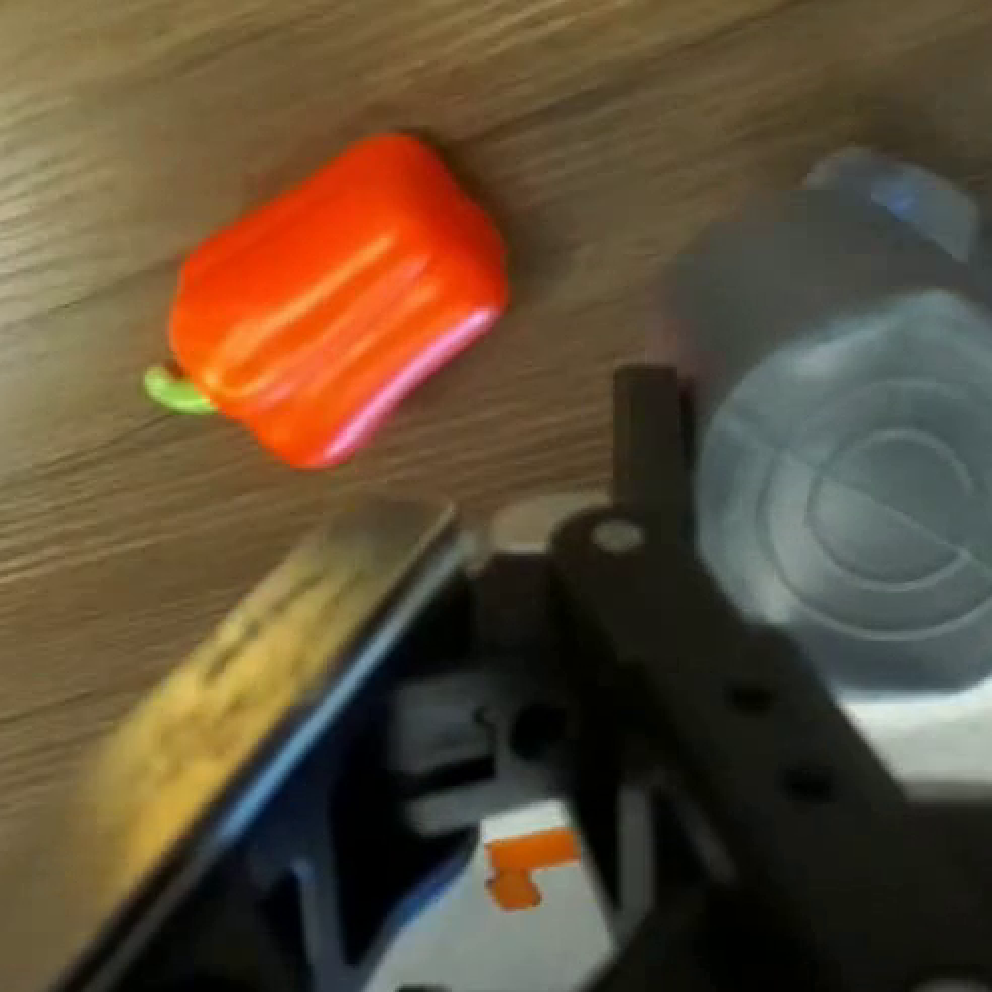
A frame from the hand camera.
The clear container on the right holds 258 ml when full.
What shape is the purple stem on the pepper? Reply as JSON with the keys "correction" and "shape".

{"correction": "The stem is green, not purple.", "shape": "short and curved"}

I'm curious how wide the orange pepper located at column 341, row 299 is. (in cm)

Looks like 6.1 centimeters.

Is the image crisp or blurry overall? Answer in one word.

Blurry

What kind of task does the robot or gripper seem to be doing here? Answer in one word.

Grasping

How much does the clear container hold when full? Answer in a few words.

258 ml

